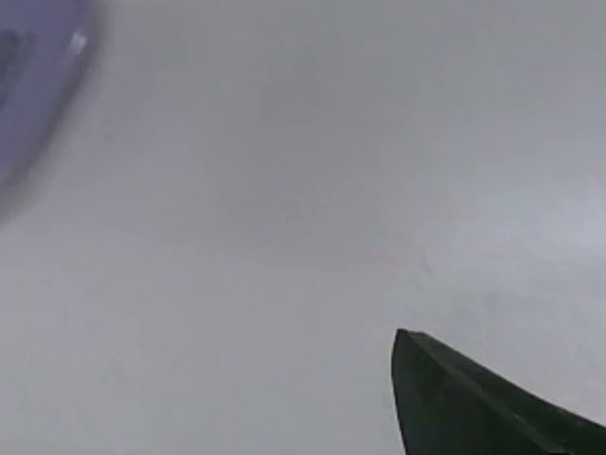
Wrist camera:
How far is point <316, 27> away from point <289, 291> in centimetres?

Roughly 11.5cm.

Camera distance of point <177, 77> in centimetres?

Looks like 35.6cm.

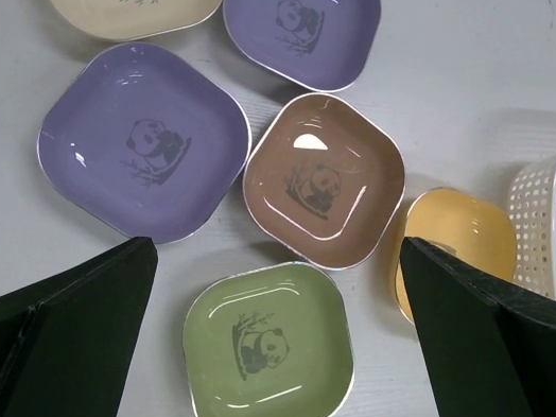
How far is point <295, 65> away from point <386, 154> in centimetres?

Roughly 12.5cm.

Camera distance of point <6, 385> in centimetres?

Looks like 7.6cm.

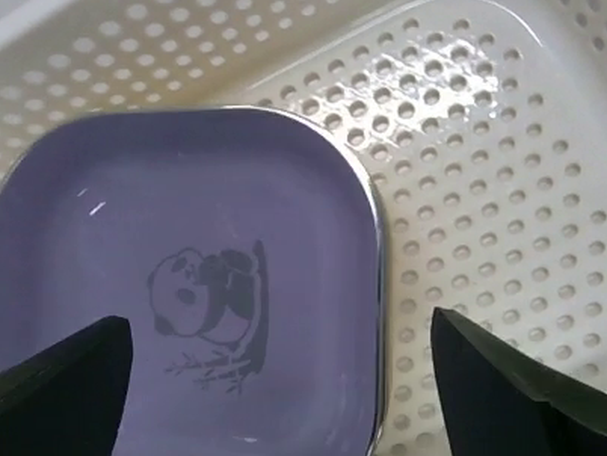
How far is point <366, 55> away from point <136, 438> in centimetres?

Roughly 18.1cm.

Camera distance of point <352, 423> in centimetres?

Looks like 19.3cm.

